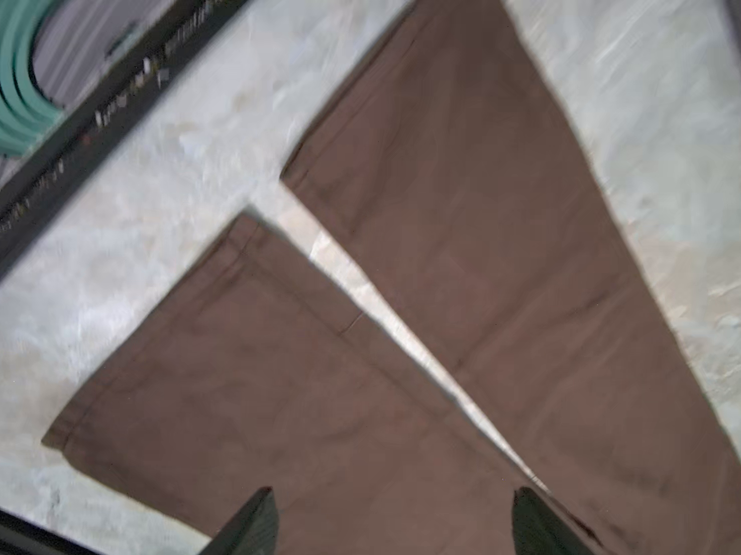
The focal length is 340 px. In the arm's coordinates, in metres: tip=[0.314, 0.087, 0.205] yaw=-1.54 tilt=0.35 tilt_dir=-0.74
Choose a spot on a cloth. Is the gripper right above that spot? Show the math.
Cloth: pixel (258, 387)
Where the gripper would land: (331, 321)
Offset right in the picture ≈ -0.062 m
Offset up in the picture ≈ -0.049 m
Picture right, in the arm's axes = (cos(yaw), sin(yaw)) = (cos(-1.54), sin(-1.54)) = (0.031, -1.000)
Picture up, in the arm's axes = (-sin(yaw), cos(yaw)) = (1.000, 0.031)
Move = offset right × picture right + offset up × picture up = -0.062 × (0.031, -1.000) + (-0.049) × (1.000, 0.031) = (-0.051, 0.060) m
Target = tip + move = (0.314, 0.087) + (-0.051, 0.060) = (0.263, 0.147) m
Distance to move = √((-0.051)² + 0.060²) = 0.079 m
Lined up (within 0.02 m)? 0.079 ≥ 0.02, so no
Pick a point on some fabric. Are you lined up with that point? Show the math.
Fabric: pixel (436, 168)
Where the gripper would land: (331, 321)
Offset right in the picture ≈ 0.090 m
Offset up in the picture ≈ 0.116 m
Picture right, in the arm's axes = (cos(yaw), sin(yaw)) = (cos(-1.54), sin(-1.54)) = (0.031, -1.000)
Picture up, in the arm's axes = (-sin(yaw), cos(yaw)) = (1.000, 0.031)
Move = offset right × picture right + offset up × picture up = 0.090 × (0.031, -1.000) + 0.116 × (1.000, 0.031) = (0.119, -0.086) m
Target = tip + move = (0.314, 0.087) + (0.119, -0.086) = (0.433, 0.001) m
Distance to move = √(0.119² + (-0.086)²) = 0.147 m
Lined up (within 0.02 m)? 0.147 ≥ 0.02, so no
